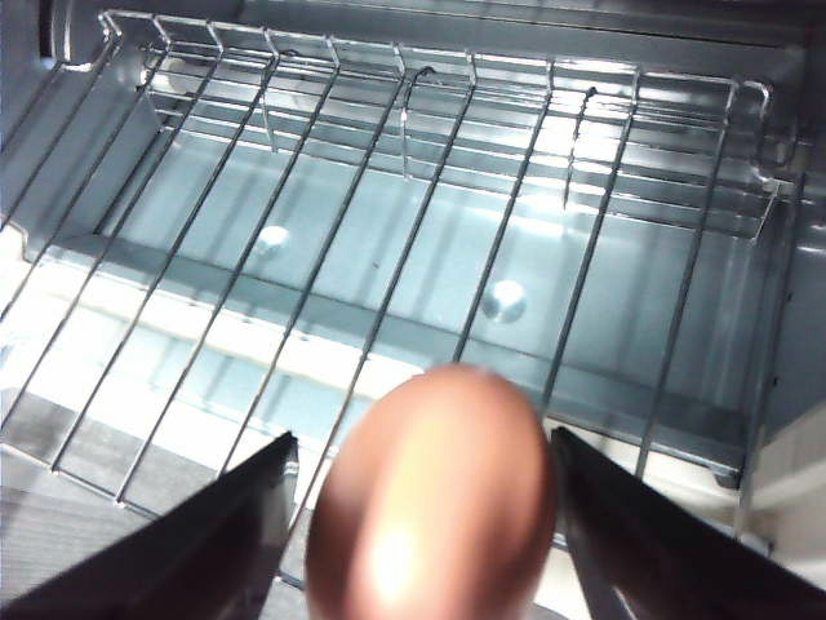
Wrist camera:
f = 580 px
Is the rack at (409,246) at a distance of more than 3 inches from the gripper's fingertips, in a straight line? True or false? True
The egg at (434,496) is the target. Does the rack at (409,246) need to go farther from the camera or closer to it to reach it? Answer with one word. closer
